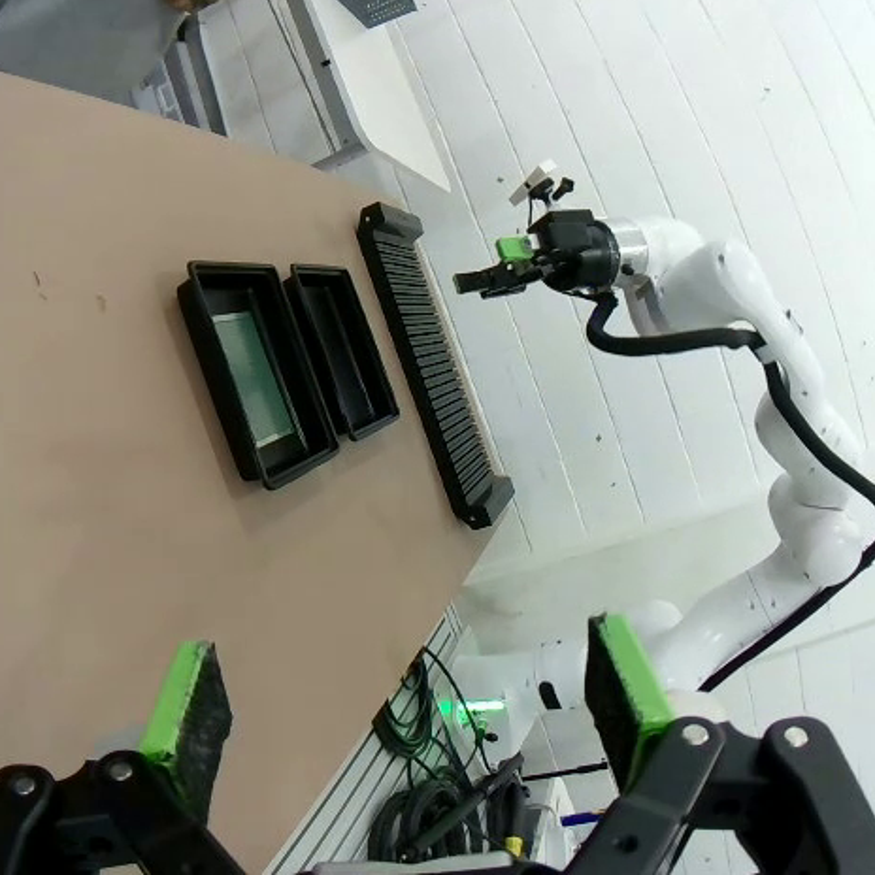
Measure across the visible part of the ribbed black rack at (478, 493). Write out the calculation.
Physical span ~ 46.5 cm
Opposite edges: (379, 204), (491, 522)
Span in the image = sqrt((491 - 379)**2 + (522 - 204)**2) = 337 px
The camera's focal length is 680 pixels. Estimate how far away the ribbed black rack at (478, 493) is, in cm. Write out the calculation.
Depth = focal length * physical span / span in the image = 680 * 46.5 / 337 = 93.8 cm
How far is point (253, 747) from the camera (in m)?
0.435
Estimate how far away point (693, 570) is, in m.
2.010
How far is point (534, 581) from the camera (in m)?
2.183
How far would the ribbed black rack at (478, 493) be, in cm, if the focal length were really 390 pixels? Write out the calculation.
Depth = focal length * physical span / span in the image = 390 * 46.5 / 337 = 53.8 cm
